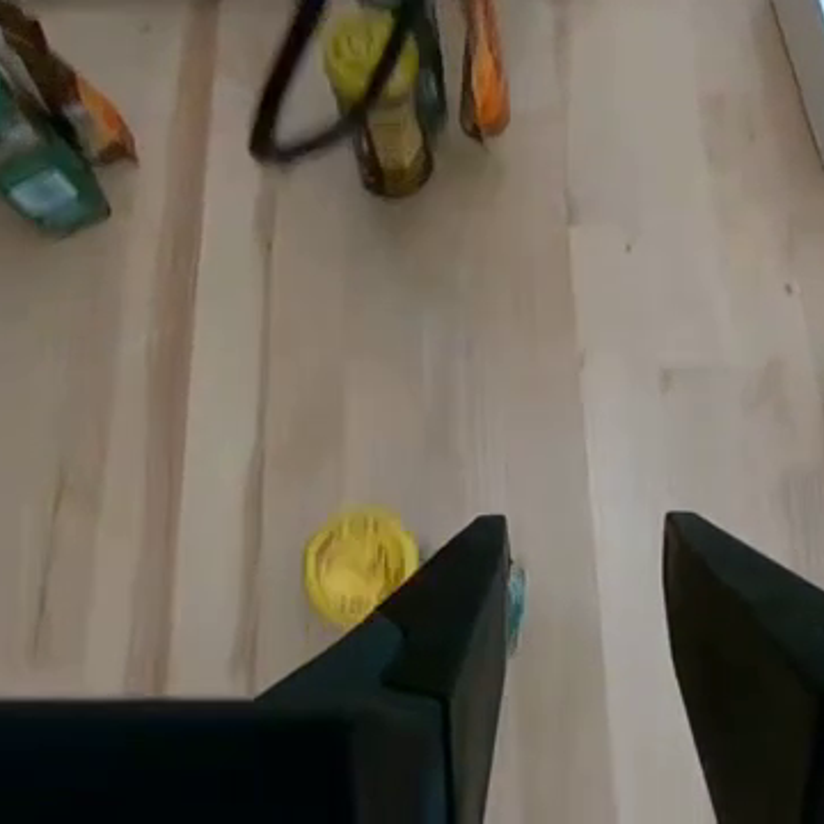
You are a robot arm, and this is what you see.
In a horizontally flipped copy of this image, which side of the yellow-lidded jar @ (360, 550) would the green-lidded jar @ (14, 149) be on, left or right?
Right

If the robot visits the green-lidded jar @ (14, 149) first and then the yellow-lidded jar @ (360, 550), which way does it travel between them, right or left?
Right

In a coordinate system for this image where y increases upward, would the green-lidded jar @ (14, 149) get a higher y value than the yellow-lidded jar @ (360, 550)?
Yes

